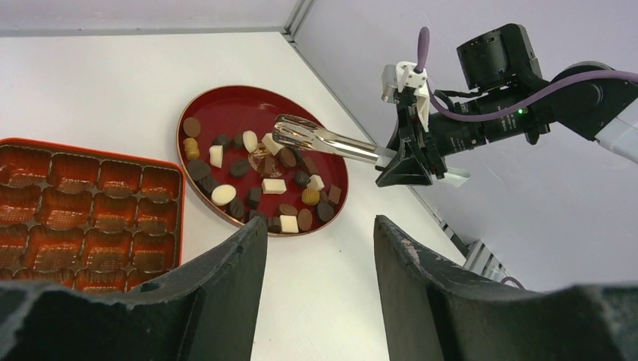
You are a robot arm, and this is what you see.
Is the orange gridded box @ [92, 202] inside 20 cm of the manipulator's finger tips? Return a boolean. false
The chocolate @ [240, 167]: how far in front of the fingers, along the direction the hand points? roughly 10.1 in
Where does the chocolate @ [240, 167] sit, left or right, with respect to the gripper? left
